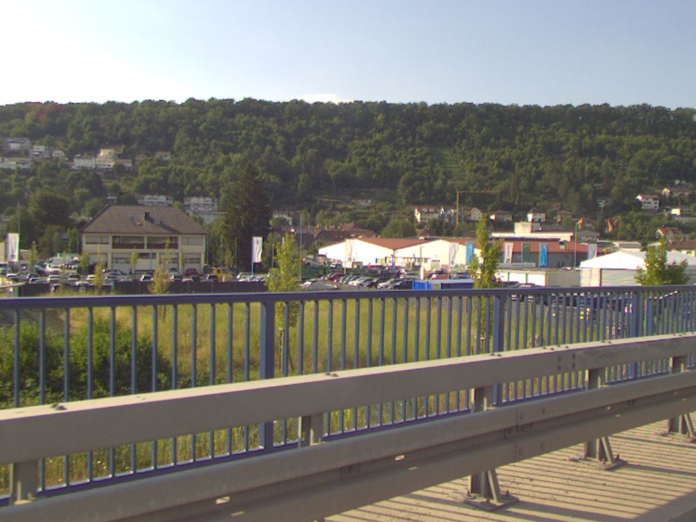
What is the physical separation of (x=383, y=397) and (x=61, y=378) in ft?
35.3

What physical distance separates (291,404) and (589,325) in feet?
53.0

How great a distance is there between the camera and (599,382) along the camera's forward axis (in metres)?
7.35

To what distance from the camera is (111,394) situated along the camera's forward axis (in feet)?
71.4

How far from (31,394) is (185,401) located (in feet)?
15.7

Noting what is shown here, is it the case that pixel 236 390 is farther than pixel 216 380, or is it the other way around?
pixel 216 380

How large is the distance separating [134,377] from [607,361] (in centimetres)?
1983

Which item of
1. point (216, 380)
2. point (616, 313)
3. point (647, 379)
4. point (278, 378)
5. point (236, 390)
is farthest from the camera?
point (278, 378)

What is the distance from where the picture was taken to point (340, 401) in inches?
728

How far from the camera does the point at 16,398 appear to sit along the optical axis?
21.7 metres

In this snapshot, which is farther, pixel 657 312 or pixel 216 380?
pixel 216 380

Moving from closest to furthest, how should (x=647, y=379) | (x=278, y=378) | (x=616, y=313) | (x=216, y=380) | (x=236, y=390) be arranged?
(x=616, y=313) < (x=647, y=379) < (x=236, y=390) < (x=216, y=380) < (x=278, y=378)

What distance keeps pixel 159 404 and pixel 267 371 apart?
20.0 feet

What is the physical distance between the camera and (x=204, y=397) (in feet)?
70.1

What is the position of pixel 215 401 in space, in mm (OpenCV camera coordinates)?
(-3815, 3864, 20516)

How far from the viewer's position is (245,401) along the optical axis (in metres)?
20.5

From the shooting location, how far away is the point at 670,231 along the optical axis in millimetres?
25154

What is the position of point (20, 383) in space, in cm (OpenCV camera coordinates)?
(-1039, 373, 2251)

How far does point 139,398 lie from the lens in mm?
21870

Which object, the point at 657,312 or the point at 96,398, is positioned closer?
the point at 657,312

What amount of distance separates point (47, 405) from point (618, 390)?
18.7m

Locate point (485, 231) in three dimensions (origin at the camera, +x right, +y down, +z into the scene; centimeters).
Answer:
(460, -96, 2474)

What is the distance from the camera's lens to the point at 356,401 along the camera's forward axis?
18.9m
